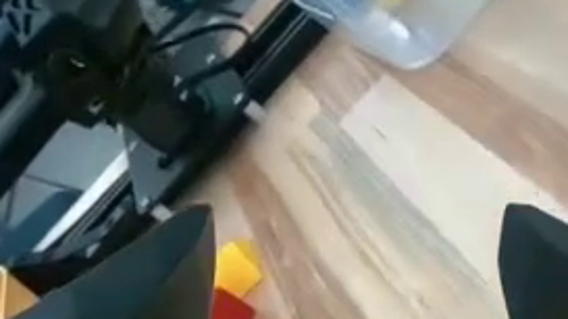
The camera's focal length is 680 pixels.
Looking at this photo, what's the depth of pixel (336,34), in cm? 52.2cm.
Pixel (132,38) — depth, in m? About 0.487m from the camera.
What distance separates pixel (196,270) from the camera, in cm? The camera is 9.1cm from pixel (196,270).
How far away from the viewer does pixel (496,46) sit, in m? It's roughly 0.368m from the lens.
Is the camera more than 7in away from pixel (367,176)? yes
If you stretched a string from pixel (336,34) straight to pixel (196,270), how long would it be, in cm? About 44.9cm apart.
